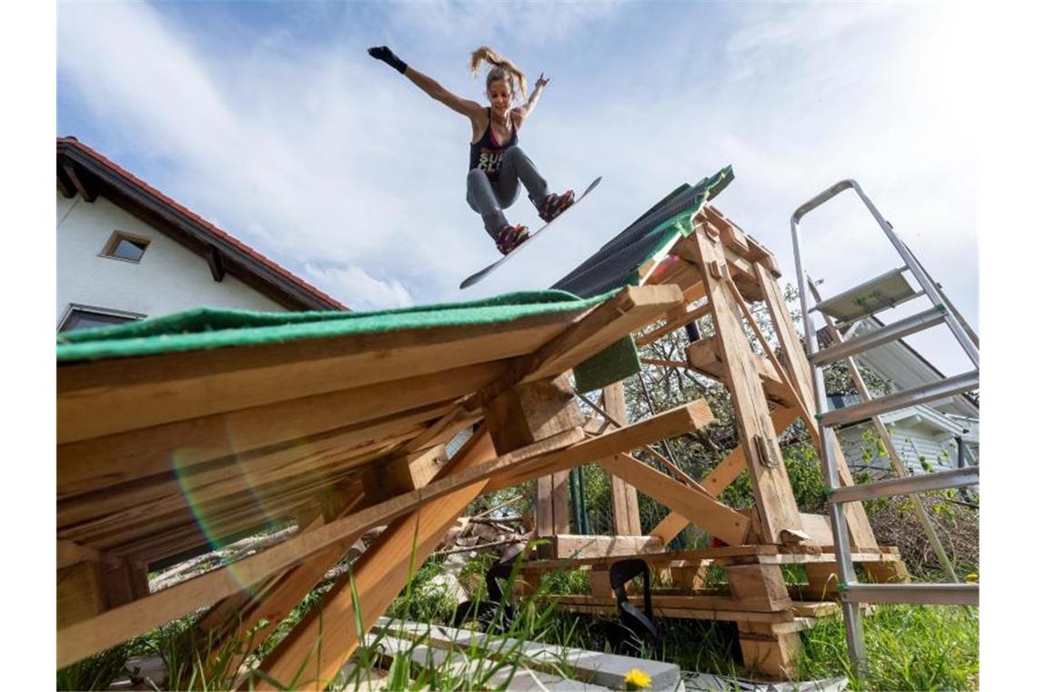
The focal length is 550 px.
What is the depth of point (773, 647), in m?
2.455
